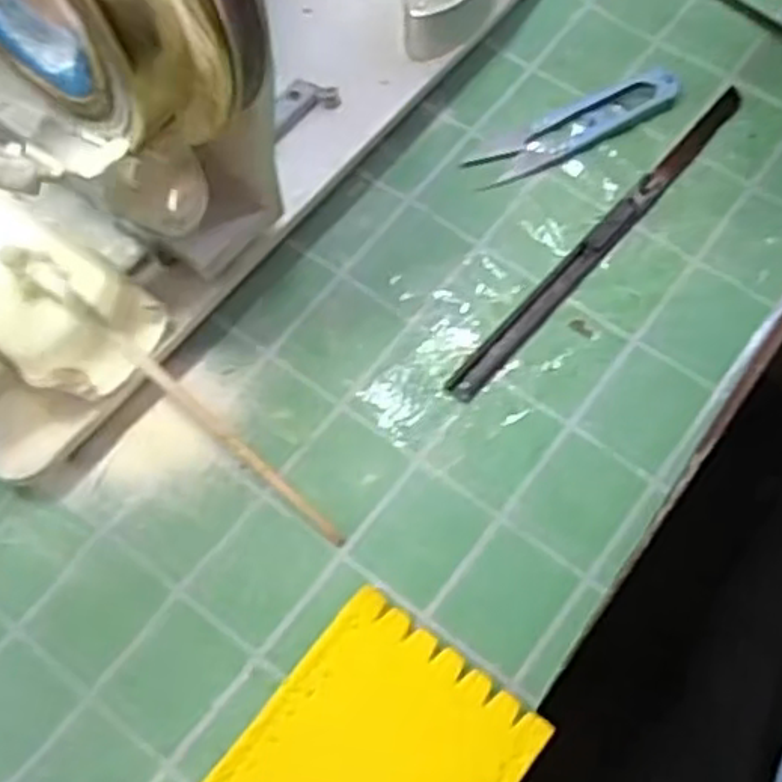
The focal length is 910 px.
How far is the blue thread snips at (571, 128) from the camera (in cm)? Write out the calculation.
Edges: (487, 186), (681, 86)
Physical span: about 9.8 cm
Span in pixels = sqrt((681 - 487)^2 + (186 - 86)^2) = 218 px
Depth = focal length * physical span / span in pixels = 910 * 9.8 / 218 = 40.9 cm
